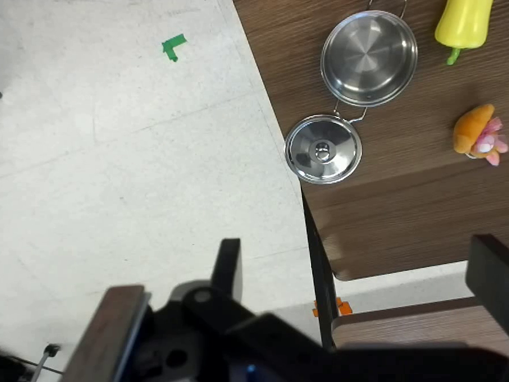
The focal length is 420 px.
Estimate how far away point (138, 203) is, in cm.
156.4
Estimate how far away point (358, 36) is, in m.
0.46
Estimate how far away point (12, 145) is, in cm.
146.4
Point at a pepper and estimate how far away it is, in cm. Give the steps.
Location: (463, 23)
Edge pixels: (437, 26), (486, 35)
Size in the image = √((486 - 437)² + (35 - 26)²) = 50 px
Actual size ≈ 5.0 cm
Depth = focal length × actual size / size in the image = 420 × 5.0 / 50 = 42.0 cm
